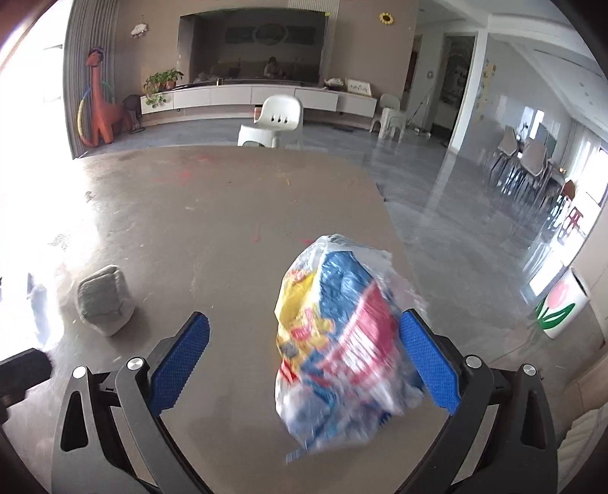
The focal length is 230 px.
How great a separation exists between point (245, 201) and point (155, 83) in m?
2.88

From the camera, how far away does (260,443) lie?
0.341 feet

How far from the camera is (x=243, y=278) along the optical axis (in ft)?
0.66

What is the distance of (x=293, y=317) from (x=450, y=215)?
1.48 meters

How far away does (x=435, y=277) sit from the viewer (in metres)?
0.83

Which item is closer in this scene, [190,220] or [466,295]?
[190,220]

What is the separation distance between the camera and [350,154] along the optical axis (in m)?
1.75

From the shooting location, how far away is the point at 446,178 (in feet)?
5.82

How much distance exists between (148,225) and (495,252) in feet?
5.06

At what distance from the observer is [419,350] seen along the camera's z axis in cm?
8.5

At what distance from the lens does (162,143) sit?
1.71 m

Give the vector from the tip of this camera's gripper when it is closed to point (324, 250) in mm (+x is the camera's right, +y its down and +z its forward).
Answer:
(11, -36, 4)

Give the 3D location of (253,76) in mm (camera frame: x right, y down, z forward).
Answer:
(-548, -1883, 1990)

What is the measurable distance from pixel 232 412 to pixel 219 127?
2.52 metres

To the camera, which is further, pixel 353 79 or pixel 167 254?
pixel 353 79

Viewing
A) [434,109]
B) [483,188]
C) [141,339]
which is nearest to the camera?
[141,339]

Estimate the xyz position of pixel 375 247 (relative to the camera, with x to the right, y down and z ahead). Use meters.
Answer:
(0.080, -0.002, 0.253)

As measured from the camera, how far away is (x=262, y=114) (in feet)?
4.27

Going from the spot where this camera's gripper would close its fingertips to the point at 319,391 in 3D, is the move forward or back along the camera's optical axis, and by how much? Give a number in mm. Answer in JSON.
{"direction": "back", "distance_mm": 31}

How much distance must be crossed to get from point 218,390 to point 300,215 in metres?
0.21

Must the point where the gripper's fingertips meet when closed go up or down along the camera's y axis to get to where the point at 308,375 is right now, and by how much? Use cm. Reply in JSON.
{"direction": "down", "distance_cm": 2.6}

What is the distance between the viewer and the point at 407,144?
244.0cm

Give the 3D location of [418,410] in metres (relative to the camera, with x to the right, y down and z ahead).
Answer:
(0.083, 0.117, 0.124)

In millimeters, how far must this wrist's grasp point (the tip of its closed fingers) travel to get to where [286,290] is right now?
20

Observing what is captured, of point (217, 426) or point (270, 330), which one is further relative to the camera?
point (270, 330)

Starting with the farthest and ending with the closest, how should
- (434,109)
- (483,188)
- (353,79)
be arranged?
(434,109)
(353,79)
(483,188)

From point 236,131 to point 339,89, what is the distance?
1.22 meters
